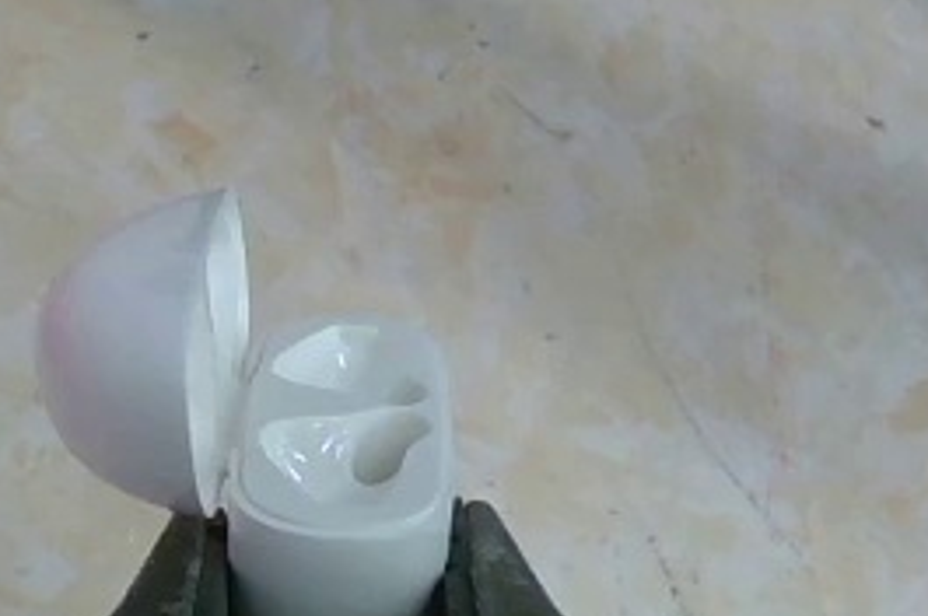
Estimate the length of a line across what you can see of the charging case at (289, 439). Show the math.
True size ~ 2.8 cm
Endpoints: (193, 514), (426, 334)
Size in pixels = sqrt((426 - 193)**2 + (514 - 334)**2) = 294 px
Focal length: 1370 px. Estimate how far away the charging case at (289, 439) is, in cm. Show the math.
Depth = focal length * true size / size in pixels = 1370 * 2.8 / 294 = 13.0 cm
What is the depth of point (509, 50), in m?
0.440
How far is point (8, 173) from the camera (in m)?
0.377
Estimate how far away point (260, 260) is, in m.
0.384
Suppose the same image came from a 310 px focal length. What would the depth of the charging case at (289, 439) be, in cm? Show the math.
Depth = focal length * true size / size in pixels = 310 * 2.8 / 294 = 3.0 cm
